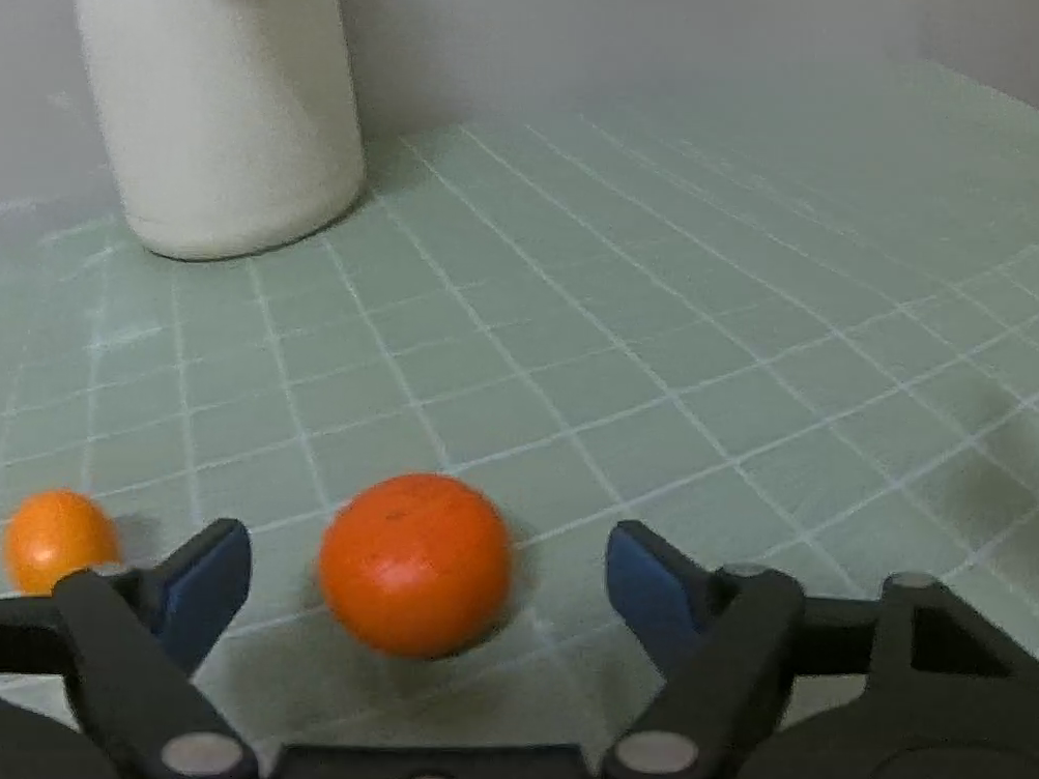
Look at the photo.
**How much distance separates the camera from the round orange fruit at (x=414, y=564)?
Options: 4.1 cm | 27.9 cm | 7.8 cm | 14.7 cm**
14.7 cm

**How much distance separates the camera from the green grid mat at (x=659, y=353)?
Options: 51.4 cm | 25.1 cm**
25.1 cm

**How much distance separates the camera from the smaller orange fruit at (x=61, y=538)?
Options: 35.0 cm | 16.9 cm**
16.9 cm

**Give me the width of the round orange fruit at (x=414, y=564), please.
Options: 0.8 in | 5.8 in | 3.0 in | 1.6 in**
1.6 in

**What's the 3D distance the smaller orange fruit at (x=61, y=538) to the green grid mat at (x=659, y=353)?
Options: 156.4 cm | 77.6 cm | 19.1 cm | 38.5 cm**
19.1 cm

